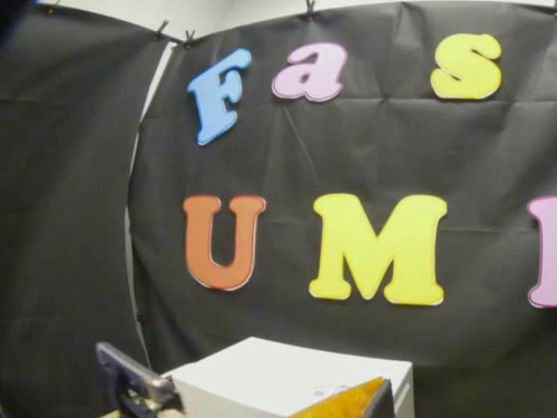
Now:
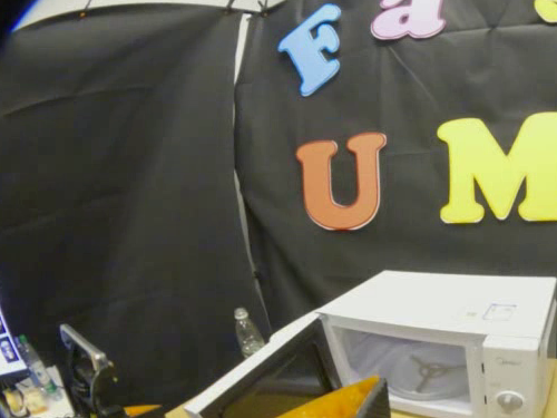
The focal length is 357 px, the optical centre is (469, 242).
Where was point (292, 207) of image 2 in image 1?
[174, 258]
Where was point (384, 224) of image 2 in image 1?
[256, 290]
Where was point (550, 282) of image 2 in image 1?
[406, 366]
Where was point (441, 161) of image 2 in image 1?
[314, 234]
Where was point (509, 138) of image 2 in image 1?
[381, 219]
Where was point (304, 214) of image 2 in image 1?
[184, 267]
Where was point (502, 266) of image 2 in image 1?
[366, 344]
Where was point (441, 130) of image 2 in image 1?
[317, 204]
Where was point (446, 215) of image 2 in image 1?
[314, 289]
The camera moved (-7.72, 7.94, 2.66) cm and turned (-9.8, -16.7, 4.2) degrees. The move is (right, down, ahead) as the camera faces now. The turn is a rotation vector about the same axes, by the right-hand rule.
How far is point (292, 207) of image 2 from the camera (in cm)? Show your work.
Match in image 1: (174, 258)
Lens distortion: too large to triangulate
Depth by eye ≈ 105.8 cm
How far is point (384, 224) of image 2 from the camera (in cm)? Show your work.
Match in image 1: (256, 290)
Lens distortion: too large to triangulate
Depth by eye ≈ 97.7 cm
